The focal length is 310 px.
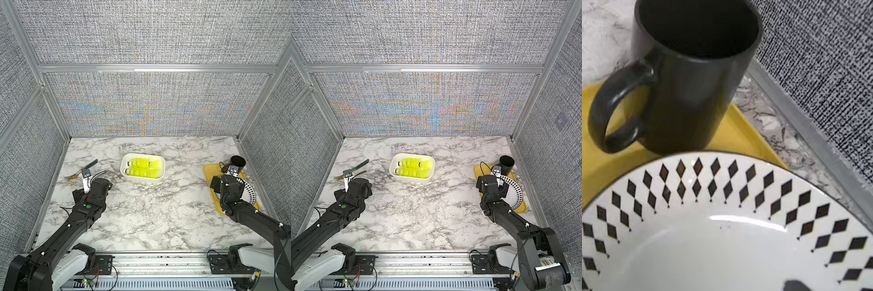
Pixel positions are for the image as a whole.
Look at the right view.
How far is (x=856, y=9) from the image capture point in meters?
0.32

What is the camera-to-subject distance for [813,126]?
378 millimetres

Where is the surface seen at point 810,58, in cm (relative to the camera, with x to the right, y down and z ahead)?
(8.0, -8.7, 36.6)

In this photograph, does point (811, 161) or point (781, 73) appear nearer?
point (811, 161)

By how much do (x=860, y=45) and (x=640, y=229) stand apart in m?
0.26

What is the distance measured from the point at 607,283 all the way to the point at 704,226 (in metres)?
0.07

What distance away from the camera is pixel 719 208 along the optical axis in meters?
0.23

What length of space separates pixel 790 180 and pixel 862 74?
0.513 feet

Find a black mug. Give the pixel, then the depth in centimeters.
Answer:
(695, 67), 17.9 centimeters

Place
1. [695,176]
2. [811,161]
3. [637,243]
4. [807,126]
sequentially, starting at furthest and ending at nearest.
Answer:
[807,126] > [811,161] > [695,176] > [637,243]

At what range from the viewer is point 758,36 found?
0.20 meters

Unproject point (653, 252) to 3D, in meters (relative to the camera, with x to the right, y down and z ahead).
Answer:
(-0.049, 0.064, 0.198)

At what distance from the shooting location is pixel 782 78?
39.4 cm

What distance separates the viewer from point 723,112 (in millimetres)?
232

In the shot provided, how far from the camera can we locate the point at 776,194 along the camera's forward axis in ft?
0.75

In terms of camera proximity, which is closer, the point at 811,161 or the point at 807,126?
the point at 811,161

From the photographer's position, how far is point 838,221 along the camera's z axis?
0.22 m

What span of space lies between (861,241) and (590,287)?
6.25 inches
